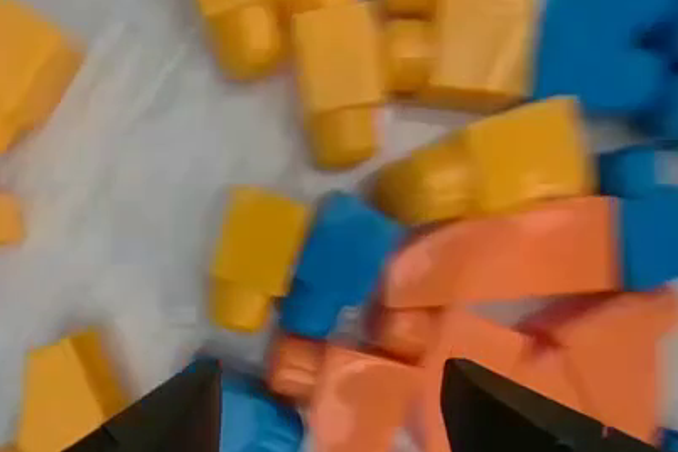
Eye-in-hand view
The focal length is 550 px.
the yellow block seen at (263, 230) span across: 31 mm
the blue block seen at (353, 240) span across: 32 mm
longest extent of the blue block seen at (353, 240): 59 mm
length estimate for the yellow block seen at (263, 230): 56 mm
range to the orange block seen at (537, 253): 222 mm
